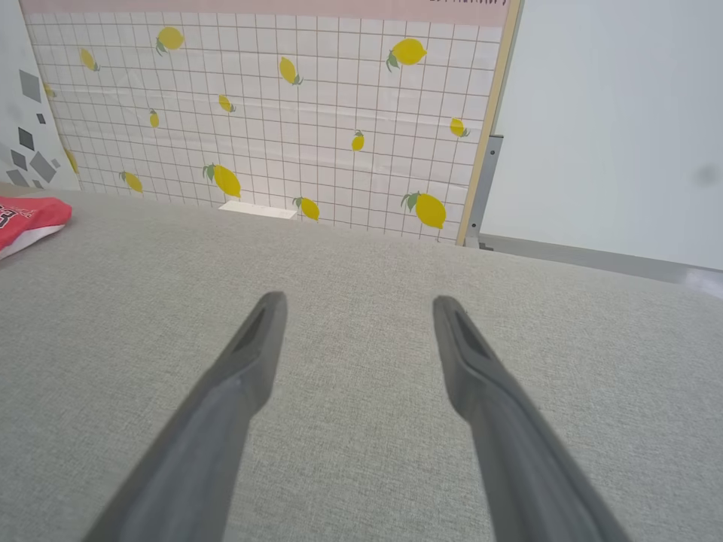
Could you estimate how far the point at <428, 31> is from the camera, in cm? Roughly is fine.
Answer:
around 76 cm
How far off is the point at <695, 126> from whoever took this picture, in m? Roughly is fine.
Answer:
around 0.86 m
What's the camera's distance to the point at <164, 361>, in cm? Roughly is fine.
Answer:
around 28 cm
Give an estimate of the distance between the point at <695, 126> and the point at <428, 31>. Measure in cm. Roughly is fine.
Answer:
around 66 cm
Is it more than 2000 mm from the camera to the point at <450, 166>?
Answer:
no
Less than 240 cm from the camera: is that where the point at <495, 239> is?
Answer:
yes
